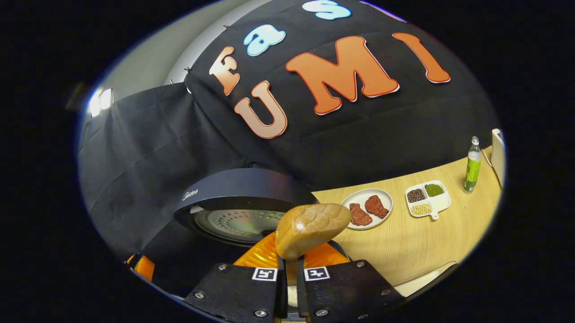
Which one is closer up, the spot at pixel <312, 92> or the spoon seen at <312, 229>? Reply in plain English. Depth-wise, of the spot at pixel <312, 92> and the spoon seen at <312, 229>, the nearer is the spoon seen at <312, 229>.
Which one is closer up, the spot at pixel <221, 89> or the cooker seen at <242, 202>? Reply in plain English. Depth-wise, of the spot at pixel <221, 89> and the cooker seen at <242, 202>, the nearer is the cooker seen at <242, 202>.
Which one is closer up, the spot at pixel <195, 131> or the spot at pixel <201, 189>? Reply in plain English. Depth-wise, of the spot at pixel <195, 131> and the spot at pixel <201, 189>, the nearer is the spot at pixel <201, 189>.
Which one is closer up, the spot at pixel <403, 201> or the spot at pixel <234, 129>? Reply in plain English. Depth-wise, of the spot at pixel <403, 201> and the spot at pixel <234, 129>, the nearer is the spot at pixel <403, 201>.
How far away from the viewer does the spot at pixel <345, 244> sit in cm? Round it. Reply in plain English. From the lens, the spot at pixel <345, 244> is about 36 cm away.
How long would a straight line from the cooker seen at <242, 202> to the spoon seen at <312, 229> be in cm? Round it. Reply in plain English. The vector from the cooker seen at <242, 202> to the spoon seen at <312, 229> has a length of 6 cm.
